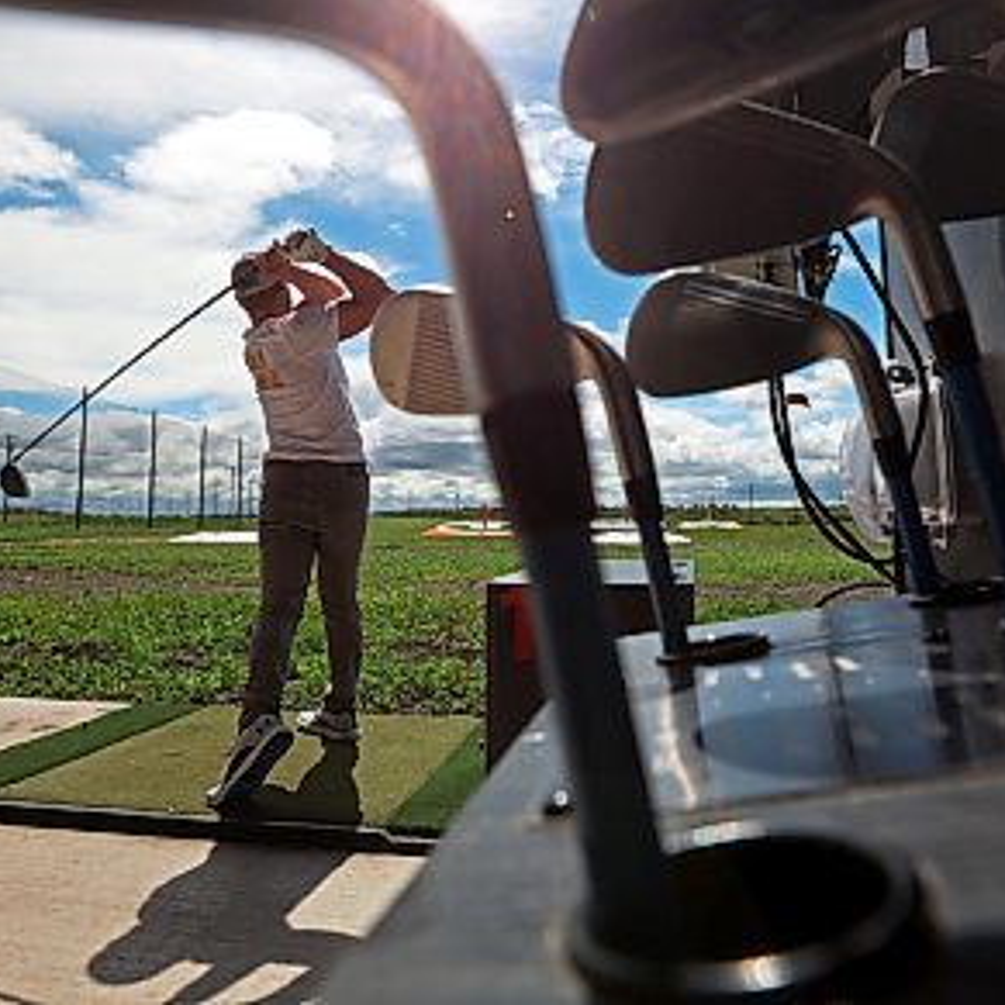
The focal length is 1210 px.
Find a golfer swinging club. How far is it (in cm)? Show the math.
Location: (305, 492)
Edge pixels: (243, 796), (312, 229)
Span in pixels = √((312 - 243)² + (796 - 229)²) = 571 px
Actual span ≈ 188.2 cm
Depth = focal length × actual span / span in pixels = 1210 × 188.2 / 571 = 398.8 cm
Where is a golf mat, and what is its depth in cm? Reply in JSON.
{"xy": [188, 761], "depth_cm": 431.0}
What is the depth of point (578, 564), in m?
0.94
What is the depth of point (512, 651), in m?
3.35
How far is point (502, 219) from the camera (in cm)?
94.5
